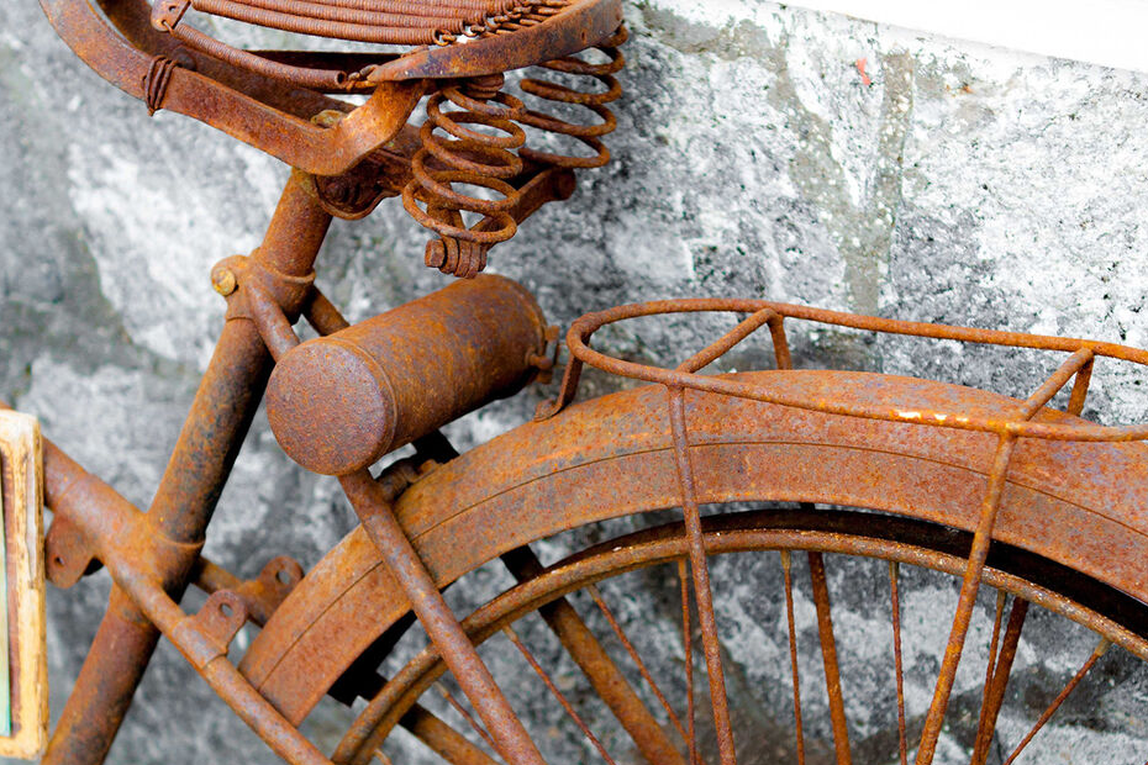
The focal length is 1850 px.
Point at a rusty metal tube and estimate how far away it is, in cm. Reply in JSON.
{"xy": [403, 373], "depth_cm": 96.8}
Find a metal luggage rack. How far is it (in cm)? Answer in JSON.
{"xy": [891, 411], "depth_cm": 87.2}
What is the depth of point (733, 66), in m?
1.063
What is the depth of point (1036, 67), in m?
0.986
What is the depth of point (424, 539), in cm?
103.2
